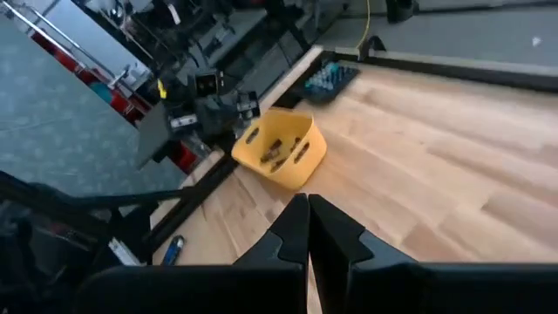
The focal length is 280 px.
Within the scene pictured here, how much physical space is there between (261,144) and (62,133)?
6.247 ft

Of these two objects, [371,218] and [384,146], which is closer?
[371,218]

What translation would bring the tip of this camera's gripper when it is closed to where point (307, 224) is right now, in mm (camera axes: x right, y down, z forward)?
(-4, 0, -31)

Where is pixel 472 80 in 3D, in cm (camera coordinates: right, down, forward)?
(30.5, -12.5, 45.8)

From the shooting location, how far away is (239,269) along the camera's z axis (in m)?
0.036

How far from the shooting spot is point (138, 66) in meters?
2.590

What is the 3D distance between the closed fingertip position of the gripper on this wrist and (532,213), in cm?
32.7

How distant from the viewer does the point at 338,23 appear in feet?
9.893

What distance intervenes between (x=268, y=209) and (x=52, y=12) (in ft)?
8.845

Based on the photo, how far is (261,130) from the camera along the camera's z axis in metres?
0.672

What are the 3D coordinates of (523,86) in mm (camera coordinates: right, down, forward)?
(334, -99, 393)

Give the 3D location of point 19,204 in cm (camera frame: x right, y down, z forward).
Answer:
(-54.0, 9.6, 57.2)

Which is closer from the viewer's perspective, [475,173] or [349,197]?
[475,173]

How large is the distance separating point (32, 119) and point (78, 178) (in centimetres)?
47.8

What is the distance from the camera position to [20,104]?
1759mm

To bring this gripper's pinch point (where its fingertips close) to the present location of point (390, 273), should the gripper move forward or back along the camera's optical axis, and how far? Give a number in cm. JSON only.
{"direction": "back", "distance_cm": 6.5}

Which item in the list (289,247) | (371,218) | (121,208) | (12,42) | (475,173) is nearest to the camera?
(289,247)

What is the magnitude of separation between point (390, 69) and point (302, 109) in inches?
9.05

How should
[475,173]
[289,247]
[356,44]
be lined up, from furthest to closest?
[356,44]
[475,173]
[289,247]

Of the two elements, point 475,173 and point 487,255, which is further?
point 475,173

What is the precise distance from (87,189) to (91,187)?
0.030 metres

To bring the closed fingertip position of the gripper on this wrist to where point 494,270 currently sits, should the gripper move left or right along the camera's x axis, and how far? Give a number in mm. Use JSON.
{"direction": "right", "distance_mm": 16}

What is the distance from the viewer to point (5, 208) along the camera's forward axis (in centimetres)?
145.9

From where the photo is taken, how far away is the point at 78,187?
205.5 cm

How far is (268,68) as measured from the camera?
3.402 meters

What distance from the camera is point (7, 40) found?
5.380ft

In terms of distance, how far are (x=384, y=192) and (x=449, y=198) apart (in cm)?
9.0
